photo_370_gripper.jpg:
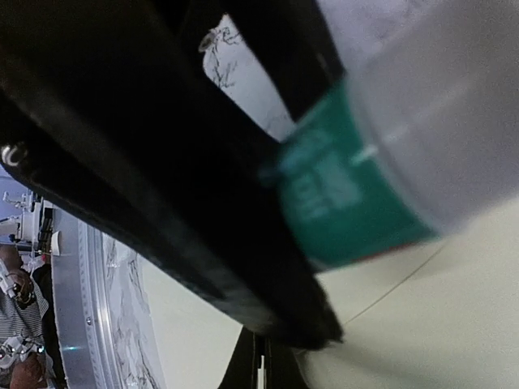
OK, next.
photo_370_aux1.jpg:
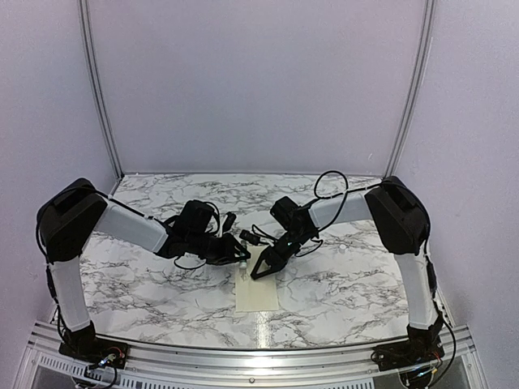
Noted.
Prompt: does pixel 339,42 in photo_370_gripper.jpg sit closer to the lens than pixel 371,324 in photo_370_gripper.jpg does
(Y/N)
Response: N

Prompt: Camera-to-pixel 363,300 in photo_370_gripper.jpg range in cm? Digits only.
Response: 7.6

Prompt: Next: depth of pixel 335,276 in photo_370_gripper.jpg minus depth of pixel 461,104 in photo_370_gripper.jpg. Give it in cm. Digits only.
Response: 2.1

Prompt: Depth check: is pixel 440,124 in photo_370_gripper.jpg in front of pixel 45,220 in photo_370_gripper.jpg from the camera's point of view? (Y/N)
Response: Y

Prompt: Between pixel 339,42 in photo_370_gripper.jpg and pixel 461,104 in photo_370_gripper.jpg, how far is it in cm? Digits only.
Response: 5.2

